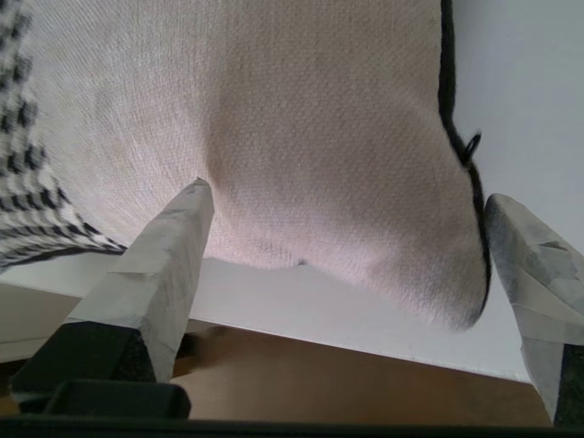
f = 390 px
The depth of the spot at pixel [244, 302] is 244 mm.
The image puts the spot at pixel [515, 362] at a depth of 161 mm.
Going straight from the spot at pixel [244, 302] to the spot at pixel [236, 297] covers 7 mm.
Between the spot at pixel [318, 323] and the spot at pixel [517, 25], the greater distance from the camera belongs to the spot at pixel [318, 323].
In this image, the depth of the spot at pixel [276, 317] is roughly 231 mm.
